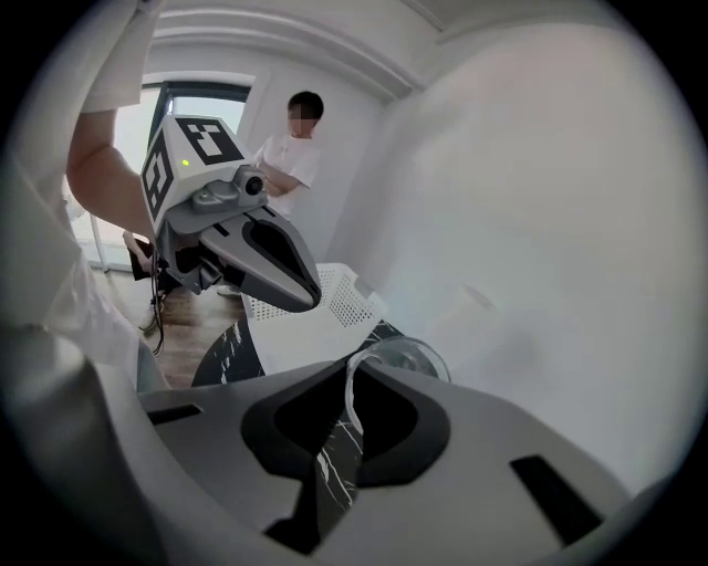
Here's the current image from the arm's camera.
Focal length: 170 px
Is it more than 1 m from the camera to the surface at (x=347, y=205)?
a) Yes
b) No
a
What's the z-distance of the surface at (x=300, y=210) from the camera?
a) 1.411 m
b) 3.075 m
a
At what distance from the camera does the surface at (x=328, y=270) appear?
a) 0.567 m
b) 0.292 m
a
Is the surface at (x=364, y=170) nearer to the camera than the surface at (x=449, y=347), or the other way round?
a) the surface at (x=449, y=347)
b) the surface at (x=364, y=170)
a
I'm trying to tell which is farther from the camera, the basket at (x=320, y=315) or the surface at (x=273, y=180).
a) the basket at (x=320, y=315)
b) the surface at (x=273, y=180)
b
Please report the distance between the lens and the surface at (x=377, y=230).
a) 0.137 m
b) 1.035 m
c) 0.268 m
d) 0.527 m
b
